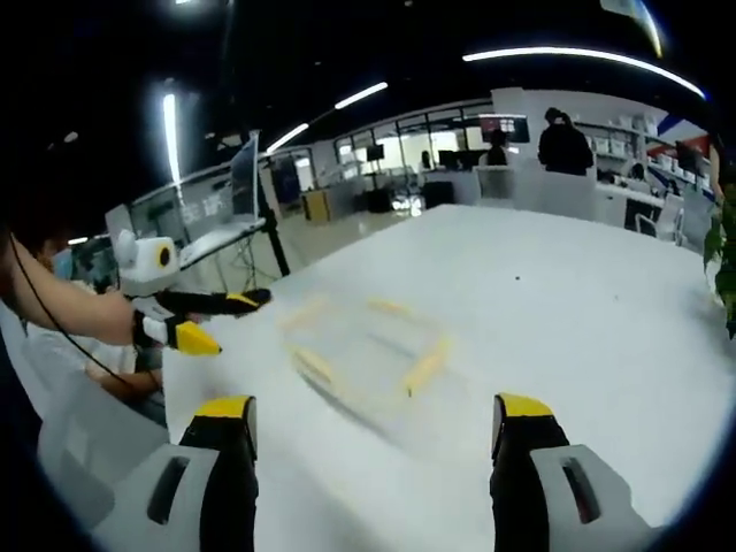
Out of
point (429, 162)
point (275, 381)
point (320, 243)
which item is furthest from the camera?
point (429, 162)

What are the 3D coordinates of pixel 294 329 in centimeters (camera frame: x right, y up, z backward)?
(-12.9, -7.6, -39.3)

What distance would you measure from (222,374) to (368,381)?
233 millimetres

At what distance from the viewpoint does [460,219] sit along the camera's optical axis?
811 mm

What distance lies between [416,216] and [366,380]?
2.583ft

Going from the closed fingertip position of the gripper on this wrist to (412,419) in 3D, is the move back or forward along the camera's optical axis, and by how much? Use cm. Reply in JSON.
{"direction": "forward", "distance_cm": 8.5}

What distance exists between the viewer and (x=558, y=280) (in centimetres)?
36.1

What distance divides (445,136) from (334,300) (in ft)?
17.210

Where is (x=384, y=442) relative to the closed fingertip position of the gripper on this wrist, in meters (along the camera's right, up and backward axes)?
(0.001, -0.093, -0.067)

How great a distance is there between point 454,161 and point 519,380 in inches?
191.39

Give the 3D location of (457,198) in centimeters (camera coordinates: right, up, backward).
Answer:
(149.3, 149.4, -388.5)

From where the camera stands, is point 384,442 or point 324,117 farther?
point 324,117

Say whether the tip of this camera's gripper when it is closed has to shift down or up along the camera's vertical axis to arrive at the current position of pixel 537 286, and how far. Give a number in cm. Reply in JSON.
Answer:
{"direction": "up", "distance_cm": 5.0}

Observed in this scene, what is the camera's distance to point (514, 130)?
2.049 meters

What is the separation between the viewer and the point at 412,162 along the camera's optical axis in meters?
4.774

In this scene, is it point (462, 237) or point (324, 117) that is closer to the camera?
point (462, 237)

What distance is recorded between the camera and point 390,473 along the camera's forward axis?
0.541 feet

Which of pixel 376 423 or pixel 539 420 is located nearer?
pixel 539 420

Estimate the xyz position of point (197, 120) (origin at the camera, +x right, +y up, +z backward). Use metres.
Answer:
(-3.197, 3.015, -2.837)

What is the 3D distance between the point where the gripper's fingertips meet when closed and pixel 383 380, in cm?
15.0

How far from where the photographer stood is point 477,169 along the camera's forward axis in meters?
1.737

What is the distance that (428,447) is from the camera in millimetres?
181

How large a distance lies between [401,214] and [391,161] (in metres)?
1.632

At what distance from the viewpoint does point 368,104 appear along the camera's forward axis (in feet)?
14.657

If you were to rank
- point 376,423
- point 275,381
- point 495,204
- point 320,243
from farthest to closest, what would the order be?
point 320,243 → point 495,204 → point 275,381 → point 376,423

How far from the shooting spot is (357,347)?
1.073 ft

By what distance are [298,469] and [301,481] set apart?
14 millimetres
